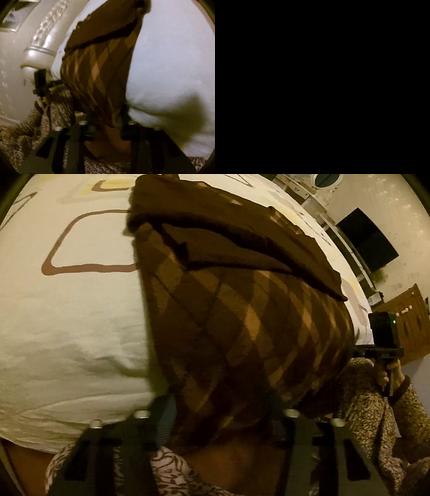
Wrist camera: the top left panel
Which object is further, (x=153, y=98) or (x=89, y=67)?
(x=89, y=67)

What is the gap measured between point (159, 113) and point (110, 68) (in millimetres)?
74

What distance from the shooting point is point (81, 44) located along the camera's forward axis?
0.602ft

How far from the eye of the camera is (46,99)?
0.317 metres

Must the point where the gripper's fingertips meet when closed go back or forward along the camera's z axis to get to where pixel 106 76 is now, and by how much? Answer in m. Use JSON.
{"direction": "back", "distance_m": 0.026}

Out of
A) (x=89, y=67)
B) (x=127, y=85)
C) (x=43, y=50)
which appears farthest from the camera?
(x=43, y=50)

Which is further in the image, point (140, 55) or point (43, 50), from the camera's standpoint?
point (43, 50)

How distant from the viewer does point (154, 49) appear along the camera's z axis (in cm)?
6.8

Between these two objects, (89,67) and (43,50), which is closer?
(89,67)

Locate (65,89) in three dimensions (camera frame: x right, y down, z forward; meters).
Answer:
(-0.236, 0.015, 0.417)

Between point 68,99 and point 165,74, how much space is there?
0.432m

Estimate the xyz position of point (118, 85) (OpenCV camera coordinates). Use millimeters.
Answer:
(13, -1, 93)

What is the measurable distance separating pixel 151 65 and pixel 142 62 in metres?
0.011

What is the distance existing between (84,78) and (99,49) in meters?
0.059

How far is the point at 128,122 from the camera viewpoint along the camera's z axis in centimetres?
8.1

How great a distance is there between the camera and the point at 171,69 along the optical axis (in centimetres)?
5.3

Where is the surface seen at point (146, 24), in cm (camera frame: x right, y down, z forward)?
(5.1, -8.0, 7.7)

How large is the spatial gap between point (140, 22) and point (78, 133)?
0.493 ft

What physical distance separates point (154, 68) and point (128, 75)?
0.096 feet

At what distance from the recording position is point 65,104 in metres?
0.375

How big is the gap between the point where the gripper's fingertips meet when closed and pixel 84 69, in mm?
84

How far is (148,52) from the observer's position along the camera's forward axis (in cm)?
7.2

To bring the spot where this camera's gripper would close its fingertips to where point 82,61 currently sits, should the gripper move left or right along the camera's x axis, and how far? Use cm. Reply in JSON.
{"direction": "left", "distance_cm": 5.3}

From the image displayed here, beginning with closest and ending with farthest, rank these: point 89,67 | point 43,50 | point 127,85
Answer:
point 127,85
point 89,67
point 43,50

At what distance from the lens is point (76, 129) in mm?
66

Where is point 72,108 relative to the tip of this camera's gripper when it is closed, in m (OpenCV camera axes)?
(-0.186, 0.084, 0.270)

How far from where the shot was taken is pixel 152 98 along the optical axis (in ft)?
0.212
